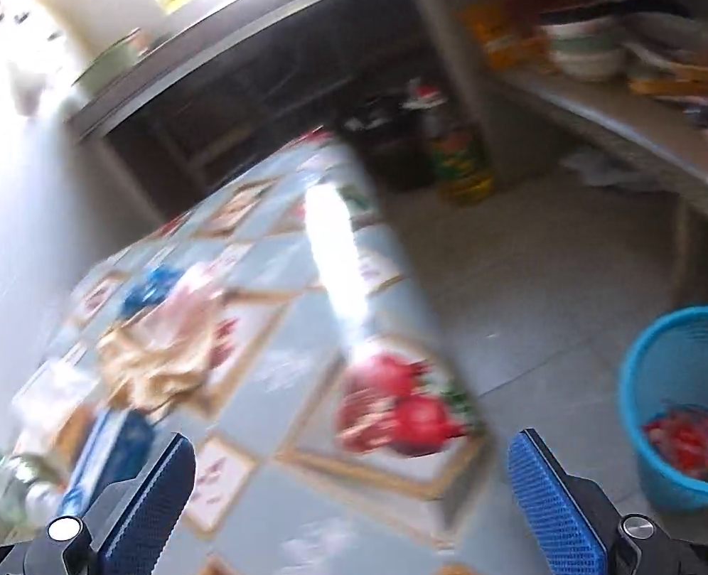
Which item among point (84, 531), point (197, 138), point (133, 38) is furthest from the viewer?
point (197, 138)

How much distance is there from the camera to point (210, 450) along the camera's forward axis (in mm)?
276

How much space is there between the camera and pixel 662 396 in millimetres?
491

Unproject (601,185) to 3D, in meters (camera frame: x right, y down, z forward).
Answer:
(0.617, -0.267, 0.955)

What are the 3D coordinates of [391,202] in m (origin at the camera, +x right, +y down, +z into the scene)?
(0.114, -0.261, 1.329)

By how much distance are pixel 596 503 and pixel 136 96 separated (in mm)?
1313

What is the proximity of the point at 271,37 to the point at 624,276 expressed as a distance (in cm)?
121.6

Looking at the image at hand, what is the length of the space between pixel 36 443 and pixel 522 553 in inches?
17.08

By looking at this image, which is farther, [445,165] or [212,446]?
[445,165]

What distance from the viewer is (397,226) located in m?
1.222

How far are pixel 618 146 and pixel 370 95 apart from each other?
90.3 cm

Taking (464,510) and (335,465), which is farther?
(335,465)

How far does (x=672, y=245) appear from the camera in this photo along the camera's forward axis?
0.754 metres

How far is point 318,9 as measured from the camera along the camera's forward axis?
1.183 metres

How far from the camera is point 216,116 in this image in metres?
1.523

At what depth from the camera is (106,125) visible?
42.01 inches

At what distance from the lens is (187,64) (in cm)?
102.7

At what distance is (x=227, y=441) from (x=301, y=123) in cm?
137.8

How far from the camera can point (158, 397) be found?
1.146ft

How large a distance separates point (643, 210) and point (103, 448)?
1.097 m

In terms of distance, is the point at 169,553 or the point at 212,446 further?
the point at 212,446

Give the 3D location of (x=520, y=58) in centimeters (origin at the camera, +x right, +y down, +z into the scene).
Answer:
(37.7, -53.1, 85.3)

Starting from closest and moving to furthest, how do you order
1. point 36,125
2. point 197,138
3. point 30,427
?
point 30,427
point 36,125
point 197,138
